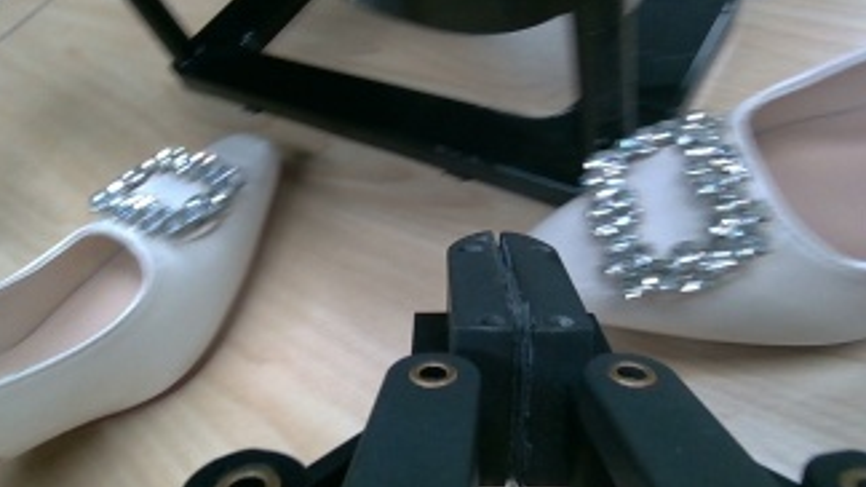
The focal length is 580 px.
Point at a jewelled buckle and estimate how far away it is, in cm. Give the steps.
Position in the image: (701, 260)
Edge pixels: (602, 242), (750, 173)
Apparent size = sqrt((750 - 602)^2 + (242 - 173)^2) = 163 px
Actual size: about 4.1 cm
Depth = focal length * actual size / apparent size = 580 * 4.1 / 163 = 14.6 cm
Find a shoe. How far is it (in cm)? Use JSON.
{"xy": [832, 199], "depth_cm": 17.6}
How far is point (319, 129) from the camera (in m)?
0.275
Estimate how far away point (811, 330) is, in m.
0.151
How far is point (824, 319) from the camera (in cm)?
14.8
